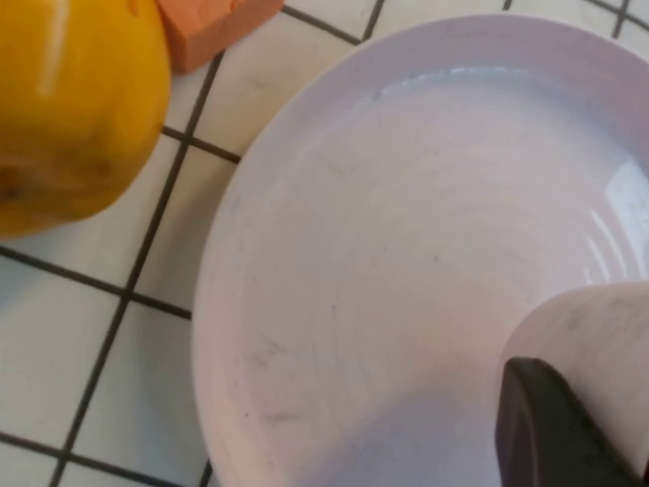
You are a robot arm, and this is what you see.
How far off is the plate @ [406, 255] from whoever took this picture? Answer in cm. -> 19.2 centimeters
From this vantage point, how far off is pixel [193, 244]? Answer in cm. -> 18.2 centimeters
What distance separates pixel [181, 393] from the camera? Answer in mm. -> 180 millimeters
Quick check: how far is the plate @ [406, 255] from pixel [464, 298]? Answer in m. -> 0.024 meters
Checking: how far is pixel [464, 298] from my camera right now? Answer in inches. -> 7.7 inches
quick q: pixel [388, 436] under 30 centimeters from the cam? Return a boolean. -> True
